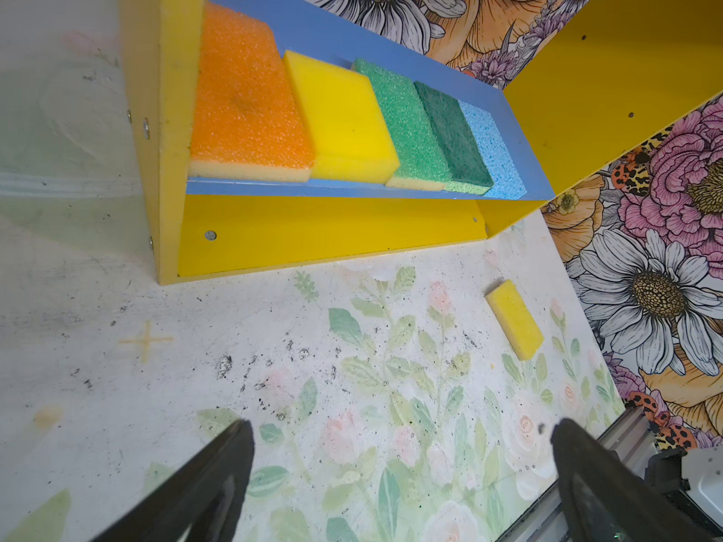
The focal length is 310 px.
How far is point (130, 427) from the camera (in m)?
0.221
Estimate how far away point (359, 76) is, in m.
0.253
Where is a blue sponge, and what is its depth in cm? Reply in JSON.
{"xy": [509, 189], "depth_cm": 36.4}
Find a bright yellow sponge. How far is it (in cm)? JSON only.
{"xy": [356, 155], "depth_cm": 21.7}
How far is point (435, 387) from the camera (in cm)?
39.0
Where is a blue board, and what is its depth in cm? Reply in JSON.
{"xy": [311, 31], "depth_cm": 28.2}
